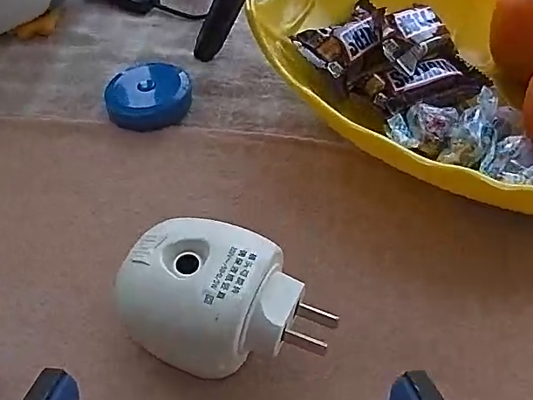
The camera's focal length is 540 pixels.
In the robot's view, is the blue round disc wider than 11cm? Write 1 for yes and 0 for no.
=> 0
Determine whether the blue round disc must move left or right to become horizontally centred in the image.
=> Right.
